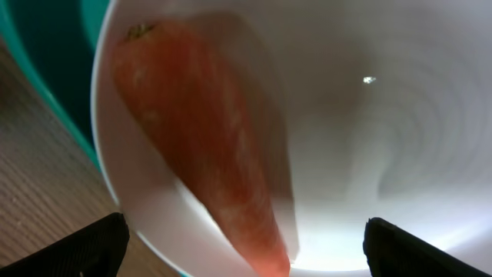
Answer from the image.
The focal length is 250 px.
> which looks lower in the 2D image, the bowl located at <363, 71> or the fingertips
The fingertips
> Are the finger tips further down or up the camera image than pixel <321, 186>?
Down
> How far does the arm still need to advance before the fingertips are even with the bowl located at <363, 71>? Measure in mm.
About 19 mm
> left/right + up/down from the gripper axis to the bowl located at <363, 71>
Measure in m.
Right: 0.042 m, then up: 0.055 m
